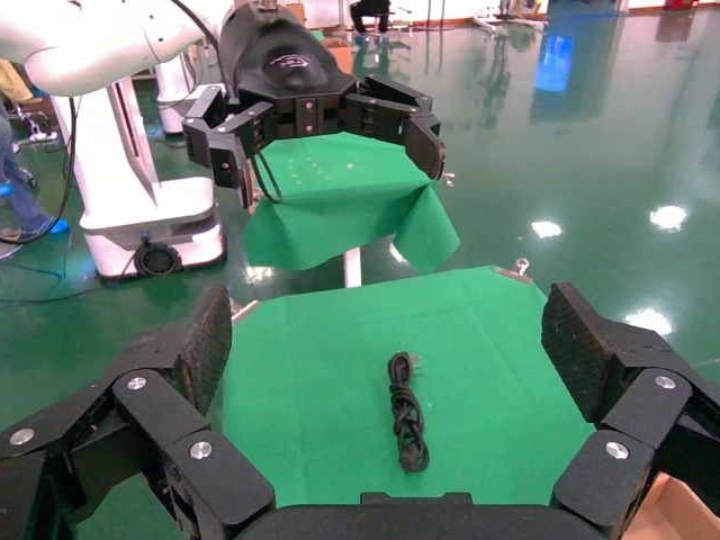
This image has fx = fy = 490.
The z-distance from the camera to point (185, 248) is 6.4 feet.
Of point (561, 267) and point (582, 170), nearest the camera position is point (561, 267).
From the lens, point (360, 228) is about 4.7 feet away.
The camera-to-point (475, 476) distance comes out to 2.0 feet.
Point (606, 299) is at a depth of 5.4 feet.
